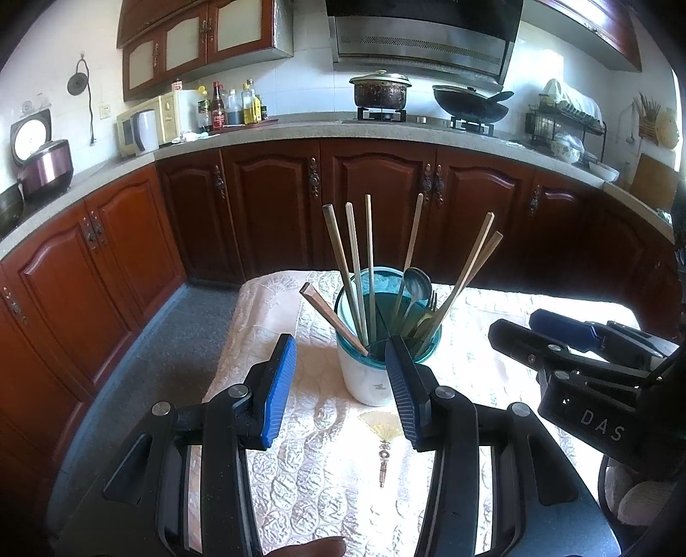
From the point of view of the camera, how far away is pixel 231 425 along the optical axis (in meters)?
0.06

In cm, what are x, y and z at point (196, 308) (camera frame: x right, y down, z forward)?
(-72.4, 14.2, 120.9)

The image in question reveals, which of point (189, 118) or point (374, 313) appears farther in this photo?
point (189, 118)

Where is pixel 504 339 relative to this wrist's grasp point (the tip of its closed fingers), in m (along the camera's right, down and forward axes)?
(0.090, -0.003, -0.010)

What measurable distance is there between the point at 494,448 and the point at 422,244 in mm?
974

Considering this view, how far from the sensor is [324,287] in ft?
1.42

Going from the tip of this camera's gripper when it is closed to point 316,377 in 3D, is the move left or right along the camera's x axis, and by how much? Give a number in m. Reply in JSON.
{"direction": "left", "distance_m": 0.029}

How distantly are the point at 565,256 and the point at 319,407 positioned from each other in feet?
3.95

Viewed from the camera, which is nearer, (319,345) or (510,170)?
(319,345)

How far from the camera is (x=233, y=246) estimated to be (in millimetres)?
1114

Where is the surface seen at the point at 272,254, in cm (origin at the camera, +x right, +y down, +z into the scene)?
(-28.3, -11.1, 111.4)

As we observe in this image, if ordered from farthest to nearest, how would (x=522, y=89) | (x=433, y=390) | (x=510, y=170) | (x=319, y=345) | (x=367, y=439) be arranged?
(x=522, y=89)
(x=510, y=170)
(x=319, y=345)
(x=367, y=439)
(x=433, y=390)

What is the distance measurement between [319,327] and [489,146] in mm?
801

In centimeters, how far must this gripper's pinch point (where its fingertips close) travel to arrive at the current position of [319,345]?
25.4

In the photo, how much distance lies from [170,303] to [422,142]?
1342mm

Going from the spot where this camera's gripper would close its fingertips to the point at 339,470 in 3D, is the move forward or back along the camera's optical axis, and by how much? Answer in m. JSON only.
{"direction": "forward", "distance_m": 0.108}

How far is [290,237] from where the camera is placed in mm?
1049

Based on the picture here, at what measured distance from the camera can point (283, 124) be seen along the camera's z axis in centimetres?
88.3

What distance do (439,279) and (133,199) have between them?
134.3 cm

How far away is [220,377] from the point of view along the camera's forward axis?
1.163 ft

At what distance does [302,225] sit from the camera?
3.320 feet

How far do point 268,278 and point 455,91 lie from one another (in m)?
0.96

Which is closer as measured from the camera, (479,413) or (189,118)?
(479,413)

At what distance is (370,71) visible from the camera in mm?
1027

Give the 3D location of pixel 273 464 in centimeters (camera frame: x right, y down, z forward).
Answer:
(-7.4, 20.9, 24.1)

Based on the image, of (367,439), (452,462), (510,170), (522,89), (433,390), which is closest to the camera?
(452,462)

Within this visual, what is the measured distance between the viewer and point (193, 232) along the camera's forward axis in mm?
1100
